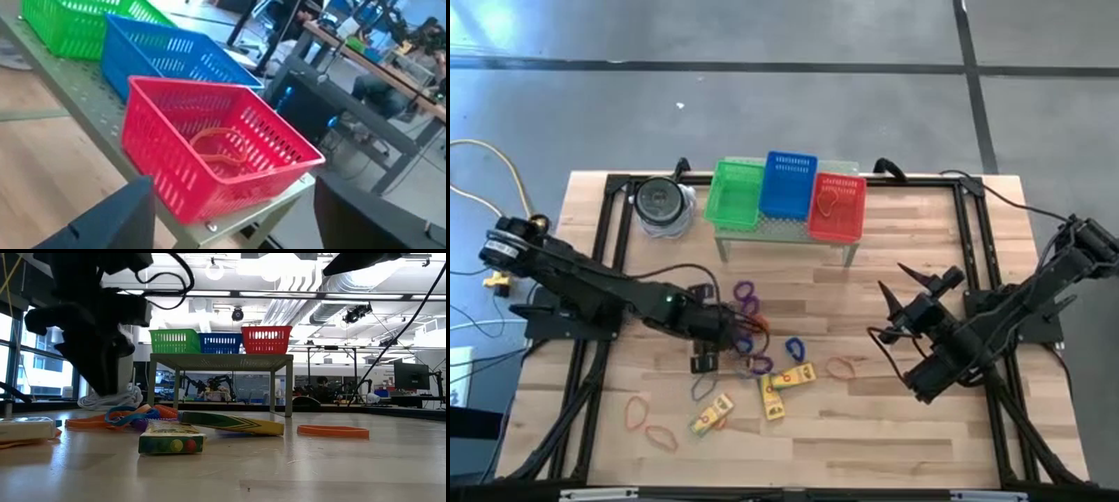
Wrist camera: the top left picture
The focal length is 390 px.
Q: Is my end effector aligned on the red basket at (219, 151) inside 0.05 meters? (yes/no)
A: No.
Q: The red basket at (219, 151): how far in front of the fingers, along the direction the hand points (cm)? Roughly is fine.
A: About 25 centimeters.
